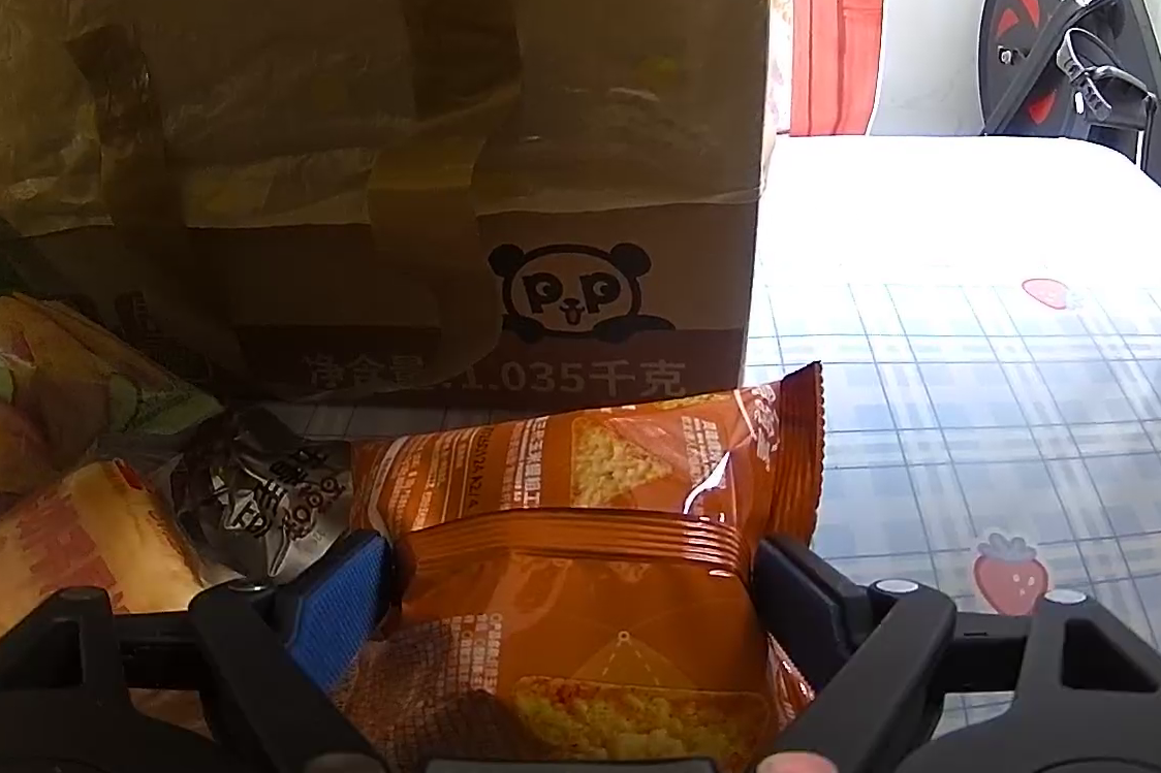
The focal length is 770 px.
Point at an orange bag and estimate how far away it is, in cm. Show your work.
Location: (739, 459)
Endpoints: (371, 528), (822, 450)
Size in the image = sqrt((822 - 371)^2 + (528 - 450)^2) = 458 px
Real size ≈ 8.3 cm
Depth = focal length * real size / size in the image = 770 * 8.3 / 458 = 14.0 cm
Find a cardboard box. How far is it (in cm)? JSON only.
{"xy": [343, 59], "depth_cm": 18.4}
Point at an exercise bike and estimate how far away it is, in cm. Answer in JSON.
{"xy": [1066, 3], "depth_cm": 91.0}
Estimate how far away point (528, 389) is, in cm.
25.2
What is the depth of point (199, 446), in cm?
24.9
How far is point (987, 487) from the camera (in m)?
0.215
